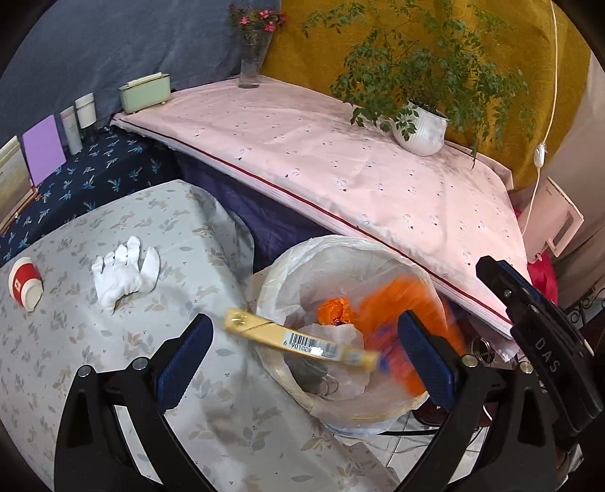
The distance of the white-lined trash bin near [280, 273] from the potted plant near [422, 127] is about fifty-three centimetres.
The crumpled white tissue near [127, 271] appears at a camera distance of twenty-two centimetres.
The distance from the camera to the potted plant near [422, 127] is fifty centimetres.
